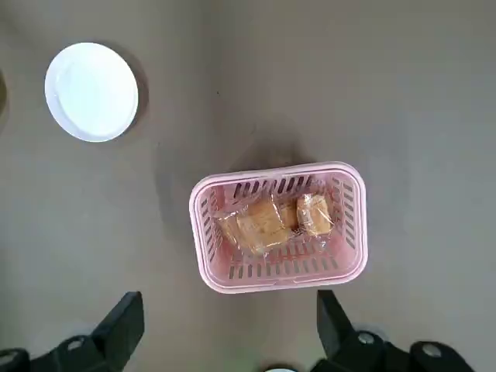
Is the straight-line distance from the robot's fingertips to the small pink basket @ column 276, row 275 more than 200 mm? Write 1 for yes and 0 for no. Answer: 1
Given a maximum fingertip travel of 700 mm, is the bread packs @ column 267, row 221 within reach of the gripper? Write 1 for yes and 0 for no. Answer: 1
